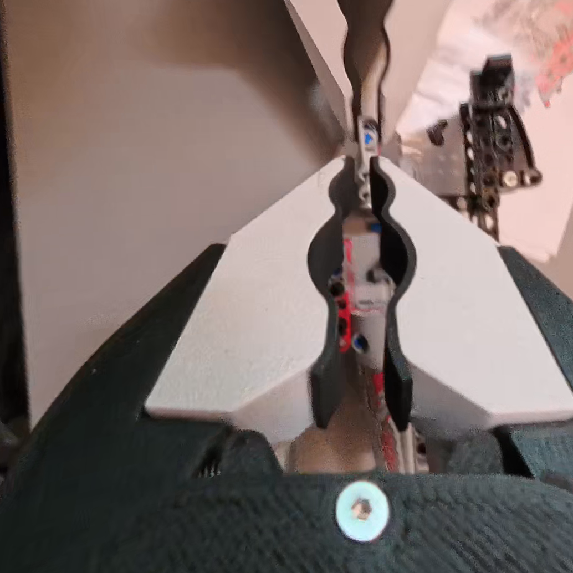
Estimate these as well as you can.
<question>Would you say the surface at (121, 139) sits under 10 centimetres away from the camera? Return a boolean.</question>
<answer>False</answer>
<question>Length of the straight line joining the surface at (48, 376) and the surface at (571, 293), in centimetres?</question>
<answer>Approximately 26.9 centimetres.</answer>
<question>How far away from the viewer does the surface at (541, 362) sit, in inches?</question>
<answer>Estimated at 2.7 inches.</answer>
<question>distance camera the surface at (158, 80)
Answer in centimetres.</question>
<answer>It's roughly 22.4 centimetres from the lens.</answer>
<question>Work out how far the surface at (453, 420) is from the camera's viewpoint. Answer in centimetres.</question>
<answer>It's roughly 6.9 centimetres from the lens.</answer>
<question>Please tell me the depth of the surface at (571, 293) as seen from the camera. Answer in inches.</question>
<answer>The surface at (571, 293) sits about 8.9 inches away.</answer>
